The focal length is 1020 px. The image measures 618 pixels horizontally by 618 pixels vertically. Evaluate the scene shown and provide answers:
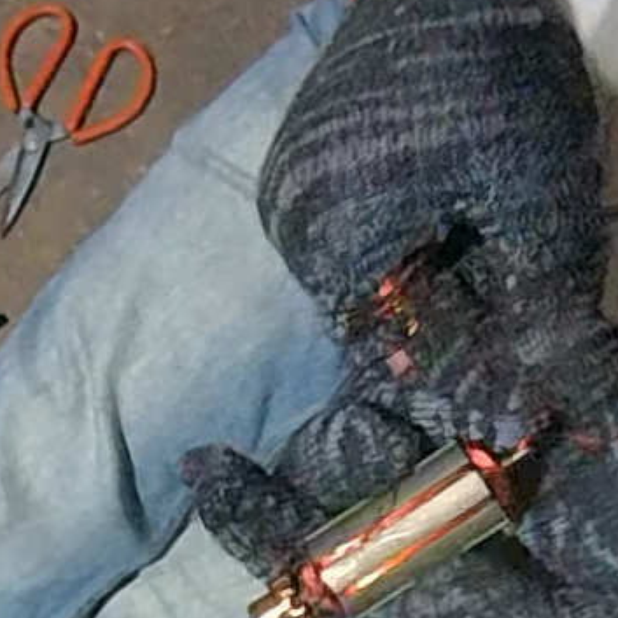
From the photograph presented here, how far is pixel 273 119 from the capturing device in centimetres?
51.1

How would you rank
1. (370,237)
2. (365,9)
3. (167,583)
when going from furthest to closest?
(167,583)
(365,9)
(370,237)

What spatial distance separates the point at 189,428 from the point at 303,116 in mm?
308

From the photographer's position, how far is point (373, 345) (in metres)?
0.22

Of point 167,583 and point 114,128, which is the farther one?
point 114,128

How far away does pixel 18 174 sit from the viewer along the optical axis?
2.671 ft

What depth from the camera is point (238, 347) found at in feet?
1.66

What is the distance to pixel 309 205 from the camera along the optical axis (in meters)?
0.23

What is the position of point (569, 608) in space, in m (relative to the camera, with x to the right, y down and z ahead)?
(0.057, 0.065, 0.226)

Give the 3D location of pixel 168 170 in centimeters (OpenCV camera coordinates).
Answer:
(-7.3, -7.2, 52.7)

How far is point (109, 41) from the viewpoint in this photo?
2.764ft

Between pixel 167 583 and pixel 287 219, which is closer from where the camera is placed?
pixel 287 219

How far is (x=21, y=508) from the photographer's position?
1.629ft

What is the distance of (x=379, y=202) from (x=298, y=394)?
0.31 m

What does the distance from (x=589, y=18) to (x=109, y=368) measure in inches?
11.11

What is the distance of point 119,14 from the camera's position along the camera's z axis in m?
0.85

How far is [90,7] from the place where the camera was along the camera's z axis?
84.3 cm

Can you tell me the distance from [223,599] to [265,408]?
106 mm

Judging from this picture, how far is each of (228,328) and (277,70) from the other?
0.441 feet

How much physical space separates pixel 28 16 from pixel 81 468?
0.47 m

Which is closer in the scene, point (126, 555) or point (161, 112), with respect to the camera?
point (126, 555)

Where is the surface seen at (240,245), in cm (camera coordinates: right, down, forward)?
(-3.4, -3.1, 50.1)

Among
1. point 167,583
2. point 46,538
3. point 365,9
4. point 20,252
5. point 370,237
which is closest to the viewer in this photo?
point 370,237
